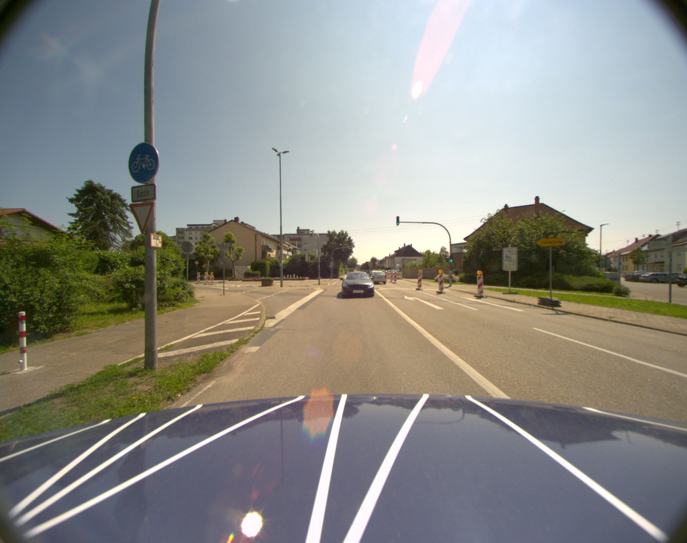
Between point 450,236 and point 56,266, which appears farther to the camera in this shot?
point 450,236

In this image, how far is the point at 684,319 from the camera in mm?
8062

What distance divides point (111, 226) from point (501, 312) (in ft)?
86.5

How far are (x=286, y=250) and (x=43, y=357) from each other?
63268 millimetres

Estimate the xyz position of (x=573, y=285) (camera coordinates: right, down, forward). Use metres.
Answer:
(18.60, 0.92, 19.66)

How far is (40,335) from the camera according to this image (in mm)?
5265

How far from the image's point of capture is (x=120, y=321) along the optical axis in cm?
803

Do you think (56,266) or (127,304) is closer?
(56,266)

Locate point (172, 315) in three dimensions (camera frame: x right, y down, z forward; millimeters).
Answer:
(-6585, 1572, 9225)

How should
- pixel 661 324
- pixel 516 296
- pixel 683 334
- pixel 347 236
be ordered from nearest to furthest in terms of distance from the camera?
pixel 683 334 < pixel 661 324 < pixel 516 296 < pixel 347 236

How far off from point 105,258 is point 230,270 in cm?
3169

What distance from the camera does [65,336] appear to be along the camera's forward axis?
6237mm

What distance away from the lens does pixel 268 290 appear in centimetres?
2035

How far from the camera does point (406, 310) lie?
9977mm

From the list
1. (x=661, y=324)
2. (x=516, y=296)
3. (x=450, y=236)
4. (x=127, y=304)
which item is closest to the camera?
(x=661, y=324)

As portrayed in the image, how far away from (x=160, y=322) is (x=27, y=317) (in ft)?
9.80

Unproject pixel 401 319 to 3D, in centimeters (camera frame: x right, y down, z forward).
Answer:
(192, 153, 818)

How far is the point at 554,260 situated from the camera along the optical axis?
23020 mm

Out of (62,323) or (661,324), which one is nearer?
(62,323)

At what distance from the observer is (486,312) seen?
31.5 ft

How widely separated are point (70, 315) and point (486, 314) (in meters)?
12.8

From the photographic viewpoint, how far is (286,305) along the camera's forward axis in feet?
39.3

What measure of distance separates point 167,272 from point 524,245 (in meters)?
30.3
